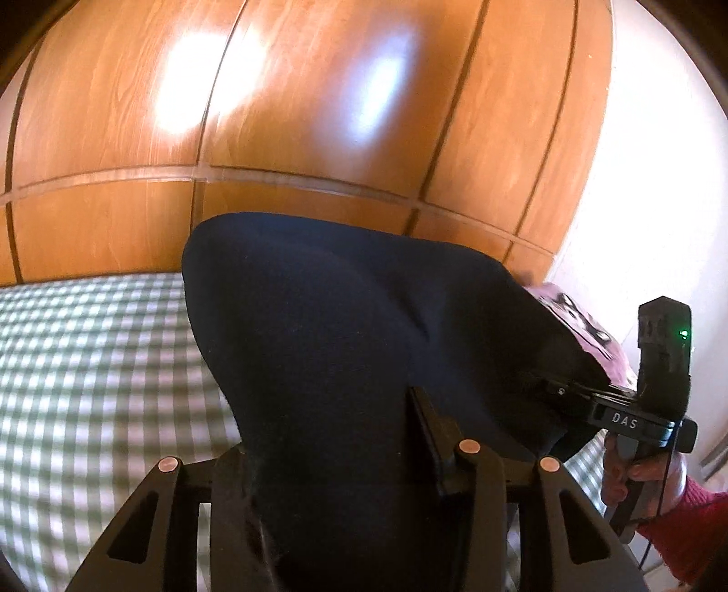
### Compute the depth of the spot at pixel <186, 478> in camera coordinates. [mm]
It's 64 mm away.

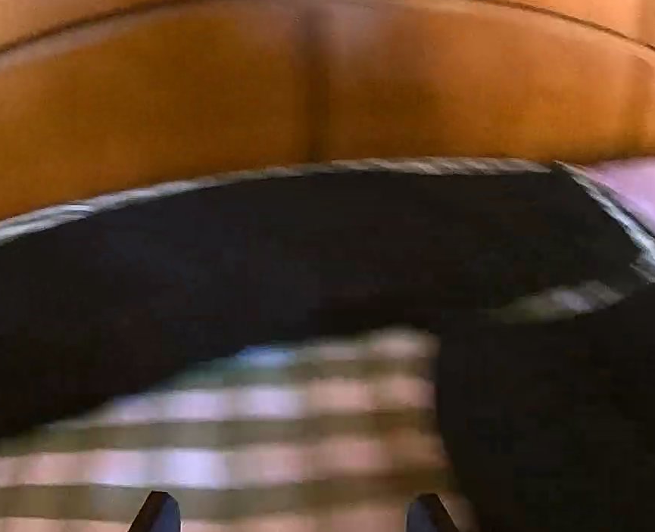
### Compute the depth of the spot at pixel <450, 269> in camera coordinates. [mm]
It's 225 mm away.

